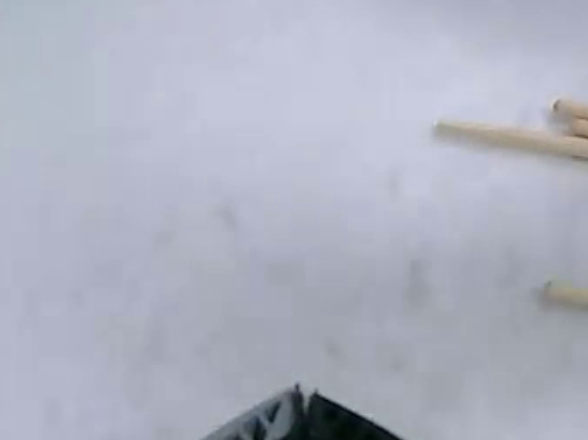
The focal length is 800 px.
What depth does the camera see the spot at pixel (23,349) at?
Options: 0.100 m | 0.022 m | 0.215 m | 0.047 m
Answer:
0.215 m
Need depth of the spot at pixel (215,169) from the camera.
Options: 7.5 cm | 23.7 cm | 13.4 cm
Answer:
23.7 cm
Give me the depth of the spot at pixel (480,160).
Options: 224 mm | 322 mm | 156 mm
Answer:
224 mm
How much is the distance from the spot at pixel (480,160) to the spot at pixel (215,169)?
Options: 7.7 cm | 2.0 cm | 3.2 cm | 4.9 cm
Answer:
7.7 cm
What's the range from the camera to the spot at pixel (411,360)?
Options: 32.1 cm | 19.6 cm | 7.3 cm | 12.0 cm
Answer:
19.6 cm
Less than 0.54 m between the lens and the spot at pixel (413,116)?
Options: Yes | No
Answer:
Yes
